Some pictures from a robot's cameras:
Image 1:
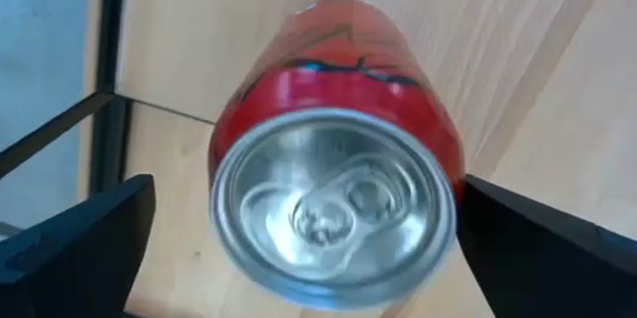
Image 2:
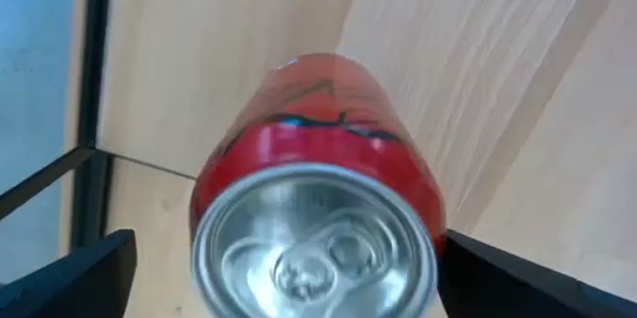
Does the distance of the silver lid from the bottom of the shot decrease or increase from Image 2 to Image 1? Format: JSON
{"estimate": "increase"}
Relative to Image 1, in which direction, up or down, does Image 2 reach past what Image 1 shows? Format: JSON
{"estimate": "up"}
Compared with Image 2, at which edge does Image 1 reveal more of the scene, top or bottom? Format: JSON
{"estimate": "bottom"}
